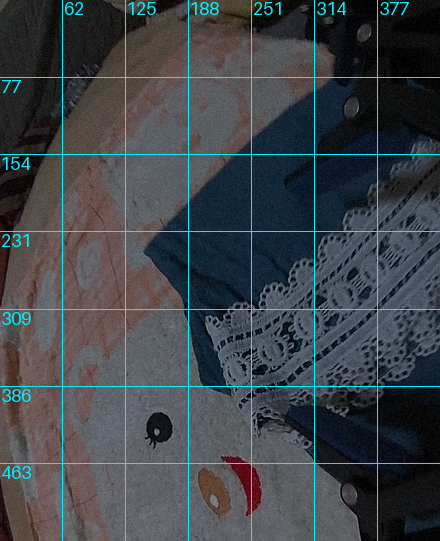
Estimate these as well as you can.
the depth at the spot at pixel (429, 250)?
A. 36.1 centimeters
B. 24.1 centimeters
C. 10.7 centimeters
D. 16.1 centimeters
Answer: C
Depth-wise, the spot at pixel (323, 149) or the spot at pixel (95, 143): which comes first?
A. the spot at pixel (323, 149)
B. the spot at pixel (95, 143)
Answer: A
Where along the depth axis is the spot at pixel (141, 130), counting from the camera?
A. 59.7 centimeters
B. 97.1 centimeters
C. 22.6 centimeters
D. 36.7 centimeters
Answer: D
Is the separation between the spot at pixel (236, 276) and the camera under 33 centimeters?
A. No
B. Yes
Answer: B
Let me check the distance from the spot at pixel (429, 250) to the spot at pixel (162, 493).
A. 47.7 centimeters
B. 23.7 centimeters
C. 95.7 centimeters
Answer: B
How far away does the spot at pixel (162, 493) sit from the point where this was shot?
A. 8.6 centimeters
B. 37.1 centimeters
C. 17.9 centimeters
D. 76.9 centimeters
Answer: C
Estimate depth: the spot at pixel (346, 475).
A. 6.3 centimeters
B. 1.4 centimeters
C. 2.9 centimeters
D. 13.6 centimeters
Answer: A
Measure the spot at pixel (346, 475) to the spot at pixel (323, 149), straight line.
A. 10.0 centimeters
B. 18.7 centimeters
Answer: A
